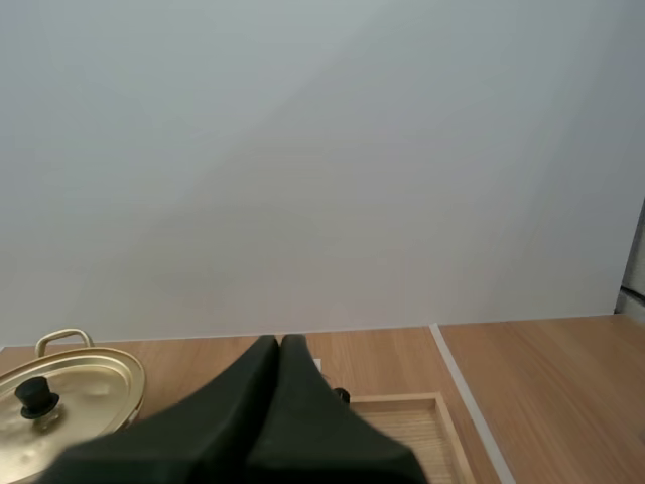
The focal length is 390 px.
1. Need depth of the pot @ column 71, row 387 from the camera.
Its depth is about 14.2 in.
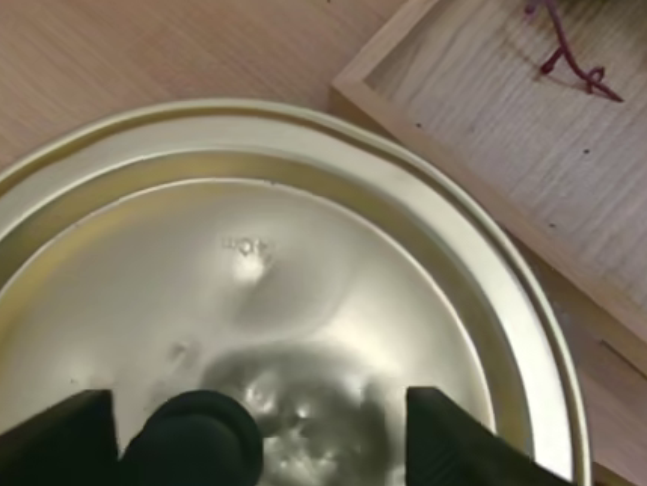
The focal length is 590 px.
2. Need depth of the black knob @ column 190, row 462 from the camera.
Its depth is about 4.2 in.
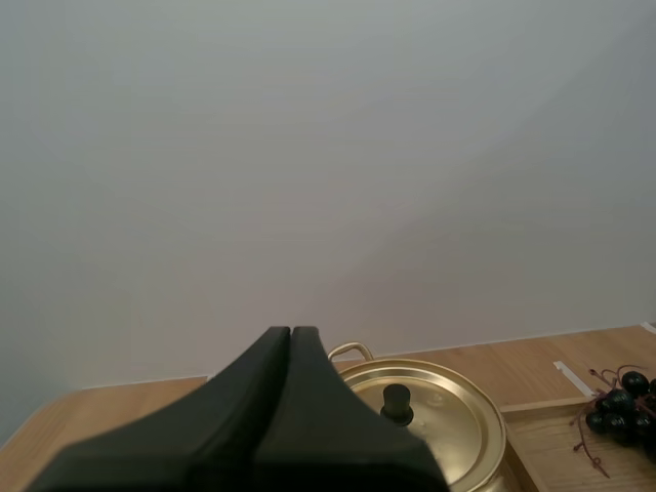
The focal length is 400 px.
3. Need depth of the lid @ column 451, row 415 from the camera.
Its depth is about 13.4 in.
